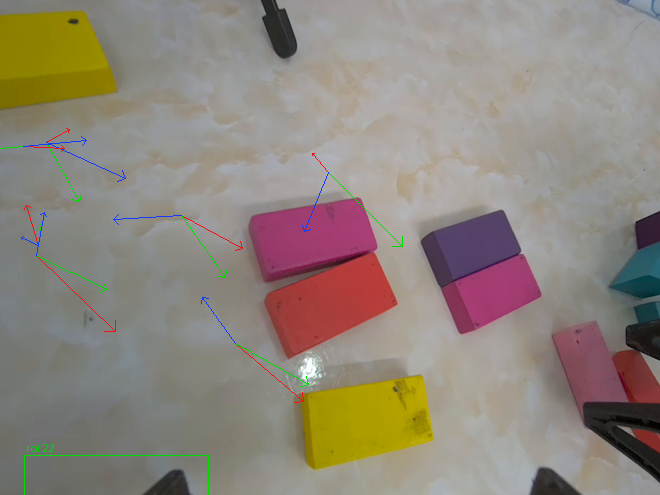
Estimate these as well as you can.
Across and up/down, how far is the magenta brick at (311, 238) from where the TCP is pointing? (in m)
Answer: About 0.025m left and 0.032m up.
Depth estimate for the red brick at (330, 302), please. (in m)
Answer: Depth: 0.169m.
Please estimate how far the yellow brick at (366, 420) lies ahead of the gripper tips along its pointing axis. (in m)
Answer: Still 0.056m.
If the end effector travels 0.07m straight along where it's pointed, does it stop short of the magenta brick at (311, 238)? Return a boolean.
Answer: true
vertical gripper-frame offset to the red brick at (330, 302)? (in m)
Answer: Go 0.008m up.
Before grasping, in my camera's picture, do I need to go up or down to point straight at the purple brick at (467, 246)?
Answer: It has to go up to point at the purple brick at (467, 246).
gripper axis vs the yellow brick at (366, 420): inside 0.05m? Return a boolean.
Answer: true
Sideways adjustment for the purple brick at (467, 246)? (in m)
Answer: 0.063m right, roughly.
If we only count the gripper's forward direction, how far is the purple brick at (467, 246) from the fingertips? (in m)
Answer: Roughly 0.135m.
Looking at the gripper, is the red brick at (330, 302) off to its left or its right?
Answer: I'd say left.
